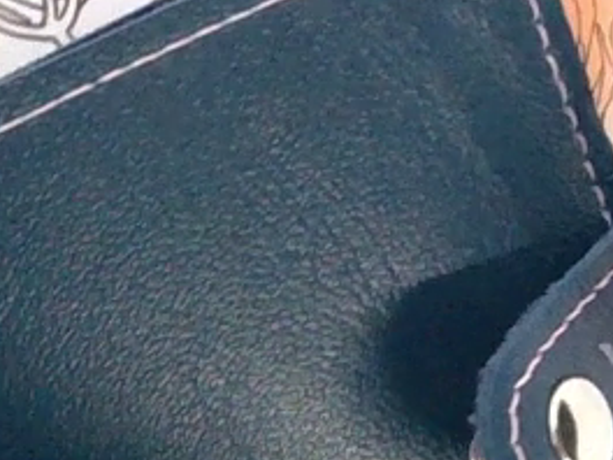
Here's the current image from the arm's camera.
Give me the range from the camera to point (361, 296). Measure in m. 0.091 meters
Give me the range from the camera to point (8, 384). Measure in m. 0.081 meters
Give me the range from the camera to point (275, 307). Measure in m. 0.088 meters
